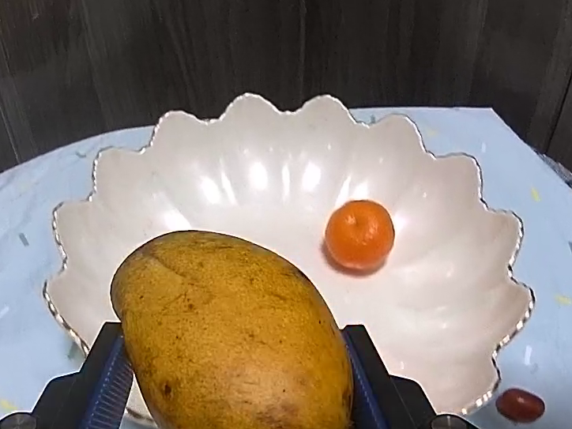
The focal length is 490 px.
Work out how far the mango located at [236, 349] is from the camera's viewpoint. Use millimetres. I'd say 91 mm.
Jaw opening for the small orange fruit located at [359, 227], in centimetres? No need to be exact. 5 cm
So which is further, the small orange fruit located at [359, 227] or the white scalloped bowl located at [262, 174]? The white scalloped bowl, I'd say.
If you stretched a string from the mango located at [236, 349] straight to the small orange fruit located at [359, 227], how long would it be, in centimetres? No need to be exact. Looks like 23 cm.
